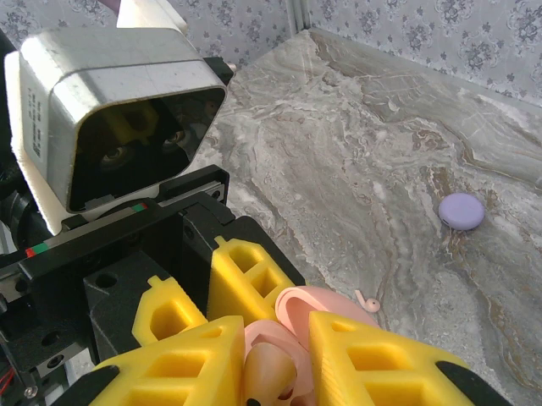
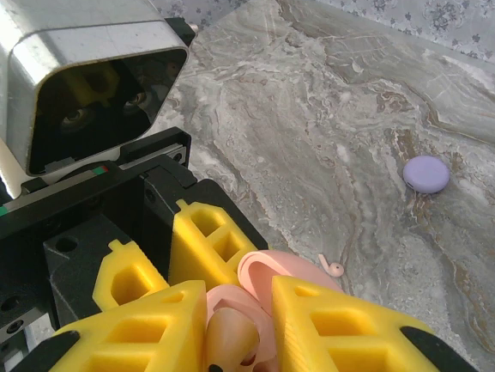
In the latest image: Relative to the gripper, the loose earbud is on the right.
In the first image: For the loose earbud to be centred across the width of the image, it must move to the left.
